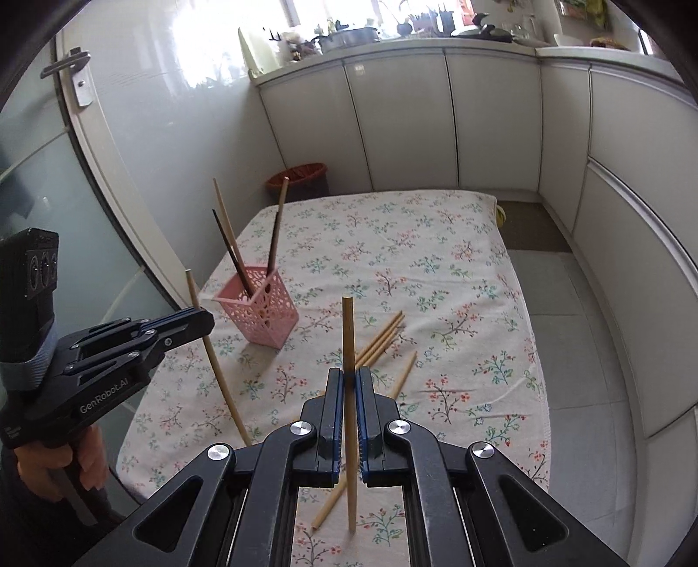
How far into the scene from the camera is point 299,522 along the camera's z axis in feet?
0.69

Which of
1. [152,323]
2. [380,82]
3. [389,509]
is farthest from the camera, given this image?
[380,82]

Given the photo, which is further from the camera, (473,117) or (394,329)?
(473,117)

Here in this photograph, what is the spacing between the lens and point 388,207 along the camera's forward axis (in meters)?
0.57

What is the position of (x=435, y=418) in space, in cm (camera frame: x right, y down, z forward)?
(9.1, 12.0, 26.0)

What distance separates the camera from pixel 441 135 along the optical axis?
89.4 cm

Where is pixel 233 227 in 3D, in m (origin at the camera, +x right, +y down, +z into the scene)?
(-0.413, -0.280, 0.861)

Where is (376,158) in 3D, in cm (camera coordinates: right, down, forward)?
(11.4, -64.6, 104.2)

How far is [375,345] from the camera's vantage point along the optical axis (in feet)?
1.11

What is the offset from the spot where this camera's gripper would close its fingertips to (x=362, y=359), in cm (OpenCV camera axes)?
(1.4, 2.9, 20.1)

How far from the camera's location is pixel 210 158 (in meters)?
0.70

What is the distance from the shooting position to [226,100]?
0.70 meters

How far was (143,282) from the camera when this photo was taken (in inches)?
17.21

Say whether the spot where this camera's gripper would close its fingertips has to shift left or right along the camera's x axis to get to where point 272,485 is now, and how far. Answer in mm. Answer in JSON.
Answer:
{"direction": "left", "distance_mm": 20}

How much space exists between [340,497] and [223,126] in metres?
1.07

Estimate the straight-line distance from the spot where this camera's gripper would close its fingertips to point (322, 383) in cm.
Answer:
20.9

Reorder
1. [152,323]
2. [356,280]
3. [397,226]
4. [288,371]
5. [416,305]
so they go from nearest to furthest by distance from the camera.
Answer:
1. [152,323]
2. [288,371]
3. [416,305]
4. [356,280]
5. [397,226]

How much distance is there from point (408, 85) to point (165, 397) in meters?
1.21

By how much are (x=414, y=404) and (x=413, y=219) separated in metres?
0.38

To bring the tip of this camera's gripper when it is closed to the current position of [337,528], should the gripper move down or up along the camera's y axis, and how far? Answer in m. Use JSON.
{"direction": "down", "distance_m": 0.183}

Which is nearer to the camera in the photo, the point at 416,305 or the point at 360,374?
the point at 360,374

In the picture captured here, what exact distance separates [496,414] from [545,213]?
3.828 ft

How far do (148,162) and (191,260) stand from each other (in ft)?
1.07

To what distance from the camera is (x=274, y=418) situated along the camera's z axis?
11.95 inches

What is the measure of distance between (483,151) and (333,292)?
979 mm

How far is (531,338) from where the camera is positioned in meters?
0.30

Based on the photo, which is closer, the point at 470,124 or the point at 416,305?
the point at 416,305
